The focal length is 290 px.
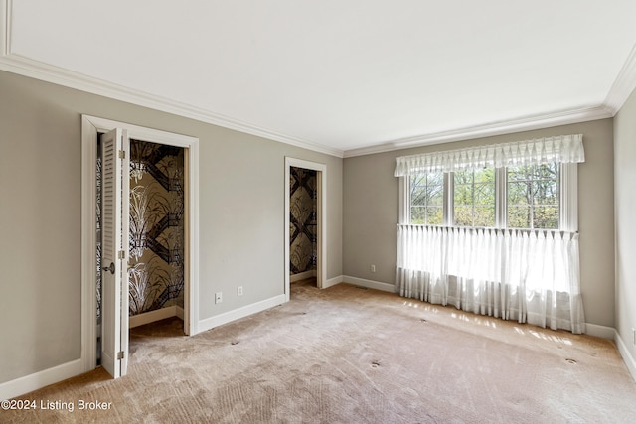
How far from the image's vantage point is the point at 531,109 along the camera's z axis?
3127mm

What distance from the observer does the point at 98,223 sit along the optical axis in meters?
2.53

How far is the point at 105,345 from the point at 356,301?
3060 millimetres

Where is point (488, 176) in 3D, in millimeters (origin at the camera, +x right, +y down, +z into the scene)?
(2306, -484, 3887)

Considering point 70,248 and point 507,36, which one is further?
point 70,248

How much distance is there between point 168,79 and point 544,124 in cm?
410

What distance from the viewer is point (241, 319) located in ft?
12.0

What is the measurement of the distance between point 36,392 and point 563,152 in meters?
5.47

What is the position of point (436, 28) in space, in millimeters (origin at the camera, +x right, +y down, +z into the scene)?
(713, -1103, 1724)

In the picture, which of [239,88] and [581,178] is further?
[581,178]

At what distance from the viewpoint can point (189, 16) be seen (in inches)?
64.2

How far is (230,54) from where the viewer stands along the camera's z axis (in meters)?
2.03

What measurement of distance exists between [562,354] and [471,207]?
1935 mm

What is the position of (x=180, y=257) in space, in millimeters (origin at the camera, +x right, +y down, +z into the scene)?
(-1791, 595, 3736)

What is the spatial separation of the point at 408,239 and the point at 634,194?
8.38 feet

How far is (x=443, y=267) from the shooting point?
4.21 metres

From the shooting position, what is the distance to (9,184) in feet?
6.94

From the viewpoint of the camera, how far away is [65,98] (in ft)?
7.71

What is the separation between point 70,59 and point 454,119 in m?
3.74

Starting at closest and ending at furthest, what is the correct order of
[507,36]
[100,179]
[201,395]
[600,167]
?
1. [507,36]
2. [201,395]
3. [100,179]
4. [600,167]

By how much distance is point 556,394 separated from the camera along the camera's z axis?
2180 mm

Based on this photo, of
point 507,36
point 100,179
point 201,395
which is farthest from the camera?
point 100,179

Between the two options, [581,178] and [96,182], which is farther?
[581,178]
